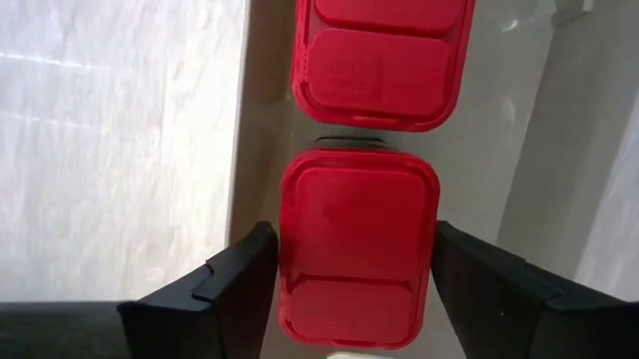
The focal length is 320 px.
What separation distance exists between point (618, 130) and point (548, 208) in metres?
0.045

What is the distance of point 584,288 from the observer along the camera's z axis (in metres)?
0.062

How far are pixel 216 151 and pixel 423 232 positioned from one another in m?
0.128

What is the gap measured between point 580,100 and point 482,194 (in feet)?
0.204

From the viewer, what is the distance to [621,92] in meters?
0.123

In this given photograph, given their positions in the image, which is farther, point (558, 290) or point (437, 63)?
point (437, 63)

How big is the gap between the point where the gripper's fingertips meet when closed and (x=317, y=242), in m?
0.020

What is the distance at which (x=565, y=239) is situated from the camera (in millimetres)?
140

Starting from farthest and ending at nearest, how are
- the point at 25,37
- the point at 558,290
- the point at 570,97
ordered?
the point at 25,37 → the point at 570,97 → the point at 558,290

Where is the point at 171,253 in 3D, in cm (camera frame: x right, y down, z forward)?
(-9.1, 4.2, 19.4)

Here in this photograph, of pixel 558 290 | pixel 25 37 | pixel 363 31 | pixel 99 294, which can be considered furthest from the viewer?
pixel 99 294

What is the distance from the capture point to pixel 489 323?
72 mm

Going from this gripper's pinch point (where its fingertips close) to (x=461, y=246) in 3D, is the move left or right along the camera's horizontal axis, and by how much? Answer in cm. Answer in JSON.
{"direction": "right", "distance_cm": 2.6}

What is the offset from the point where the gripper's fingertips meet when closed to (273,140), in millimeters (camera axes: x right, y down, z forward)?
(-37, -43, 67)

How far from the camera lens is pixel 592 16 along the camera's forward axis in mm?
140

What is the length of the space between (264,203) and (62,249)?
130mm

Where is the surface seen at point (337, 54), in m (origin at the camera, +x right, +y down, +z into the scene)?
(0.004, -0.033, 0.084)

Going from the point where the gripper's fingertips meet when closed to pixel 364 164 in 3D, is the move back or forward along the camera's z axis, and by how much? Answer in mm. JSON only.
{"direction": "back", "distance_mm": 20}

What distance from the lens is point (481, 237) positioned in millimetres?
183

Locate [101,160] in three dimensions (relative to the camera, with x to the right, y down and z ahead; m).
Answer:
(-0.126, -0.013, 0.183)

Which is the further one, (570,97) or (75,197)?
(75,197)

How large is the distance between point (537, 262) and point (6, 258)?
302mm

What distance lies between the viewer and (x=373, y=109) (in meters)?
0.087

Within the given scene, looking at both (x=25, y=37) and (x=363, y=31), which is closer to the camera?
(x=363, y=31)

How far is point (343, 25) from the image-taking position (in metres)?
0.083

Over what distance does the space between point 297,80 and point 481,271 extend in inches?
2.61

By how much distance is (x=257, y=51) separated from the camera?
0.167 meters
